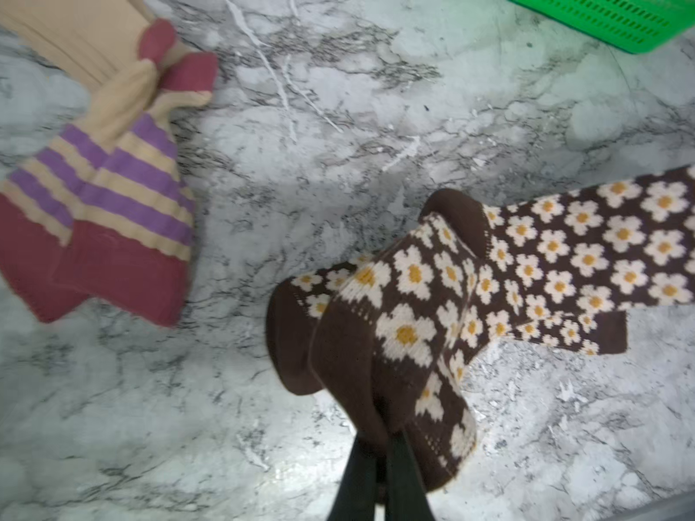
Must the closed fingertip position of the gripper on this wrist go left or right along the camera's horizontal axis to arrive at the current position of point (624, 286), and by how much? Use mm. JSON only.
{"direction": "right", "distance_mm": 168}

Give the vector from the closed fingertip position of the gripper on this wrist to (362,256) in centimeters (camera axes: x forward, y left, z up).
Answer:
(13.0, -0.4, 5.5)

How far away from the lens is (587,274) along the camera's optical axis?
0.598 feet

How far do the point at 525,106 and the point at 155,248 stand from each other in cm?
32.9

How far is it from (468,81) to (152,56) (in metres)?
0.25

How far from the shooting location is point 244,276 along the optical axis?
0.731 feet

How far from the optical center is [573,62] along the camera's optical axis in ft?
0.94

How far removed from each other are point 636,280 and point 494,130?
6.48 inches

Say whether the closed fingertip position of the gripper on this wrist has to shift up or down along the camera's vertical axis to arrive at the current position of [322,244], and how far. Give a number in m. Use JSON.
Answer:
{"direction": "up", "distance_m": 0.064}

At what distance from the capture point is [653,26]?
0.27 m

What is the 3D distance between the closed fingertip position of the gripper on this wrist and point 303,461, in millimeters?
144

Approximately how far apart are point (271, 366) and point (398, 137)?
20.2 cm

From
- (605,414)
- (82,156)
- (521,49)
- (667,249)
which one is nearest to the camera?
(667,249)

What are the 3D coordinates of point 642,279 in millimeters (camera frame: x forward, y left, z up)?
(163, -183, -11)

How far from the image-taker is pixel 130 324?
21.2cm

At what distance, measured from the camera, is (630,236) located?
0.16 metres

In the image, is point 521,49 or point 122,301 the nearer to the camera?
point 122,301

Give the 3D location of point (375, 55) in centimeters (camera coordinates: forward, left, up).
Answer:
(26.3, -2.7, 17.2)

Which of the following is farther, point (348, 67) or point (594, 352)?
point (348, 67)

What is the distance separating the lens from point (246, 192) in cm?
23.3

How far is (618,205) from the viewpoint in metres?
0.17

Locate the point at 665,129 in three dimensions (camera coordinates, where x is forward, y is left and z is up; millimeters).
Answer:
(287, -345, 134)

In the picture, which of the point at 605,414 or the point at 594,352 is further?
the point at 605,414

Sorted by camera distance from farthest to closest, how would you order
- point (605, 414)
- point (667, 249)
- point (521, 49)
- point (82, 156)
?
point (521, 49) > point (605, 414) > point (82, 156) > point (667, 249)

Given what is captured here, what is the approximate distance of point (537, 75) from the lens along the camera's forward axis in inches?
10.97

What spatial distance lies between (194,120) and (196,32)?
7.2 cm

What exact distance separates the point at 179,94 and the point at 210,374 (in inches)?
7.04
